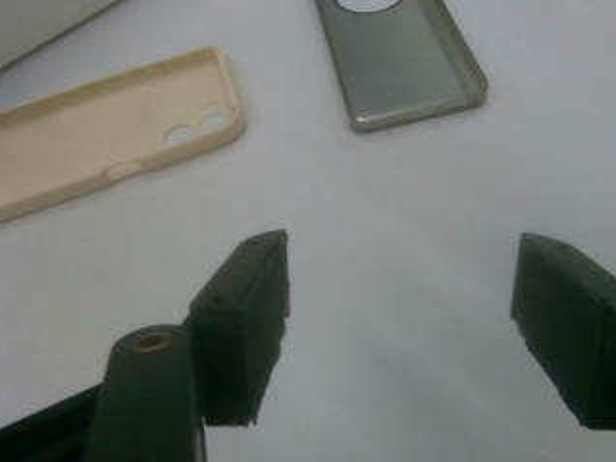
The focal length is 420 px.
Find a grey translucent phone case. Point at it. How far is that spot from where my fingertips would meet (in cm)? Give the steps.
Where the fingertips would meet: at (396, 263), depth ~ 11.2 cm
Grey translucent phone case: at (407, 70), depth ~ 24.6 cm
Forward = object depth - fingertip depth = 24.6 - 11.2 = 13.4 cm
Right of the fingertips ~ 1.7 cm
Down from the fingertips ~ -10.4 cm
Straight-line distance = sqrt(forward**2 + right**2 + down**2) = sqrt(13.4**2 + 1.7**2 + (-10.4)**2) = 17.0 cm
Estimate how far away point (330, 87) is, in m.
0.25
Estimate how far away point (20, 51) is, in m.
0.28
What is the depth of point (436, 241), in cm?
18.9
